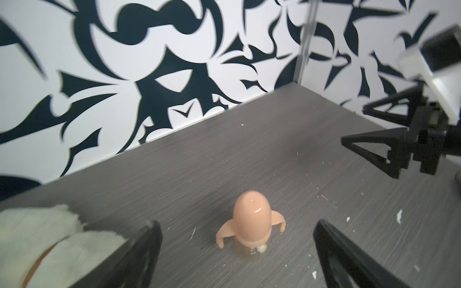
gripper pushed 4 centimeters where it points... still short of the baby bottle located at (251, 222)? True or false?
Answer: true
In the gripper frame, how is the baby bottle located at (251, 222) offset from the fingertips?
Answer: right 2.3 centimeters / down 11.0 centimeters / forward 8.8 centimeters
